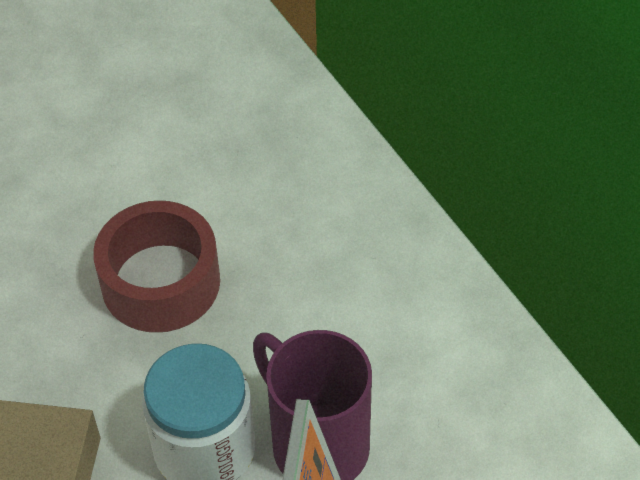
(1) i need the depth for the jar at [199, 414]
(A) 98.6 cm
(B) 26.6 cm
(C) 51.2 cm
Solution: (A)
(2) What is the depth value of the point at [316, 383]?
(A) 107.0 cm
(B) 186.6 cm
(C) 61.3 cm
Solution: (A)
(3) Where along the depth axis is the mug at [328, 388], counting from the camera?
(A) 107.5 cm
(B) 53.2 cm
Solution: (A)
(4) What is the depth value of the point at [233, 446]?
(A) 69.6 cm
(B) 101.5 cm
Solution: (B)
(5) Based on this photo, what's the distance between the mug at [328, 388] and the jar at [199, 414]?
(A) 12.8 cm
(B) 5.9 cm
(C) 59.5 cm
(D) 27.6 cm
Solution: (A)
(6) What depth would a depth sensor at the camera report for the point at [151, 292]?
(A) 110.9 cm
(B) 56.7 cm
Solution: (A)
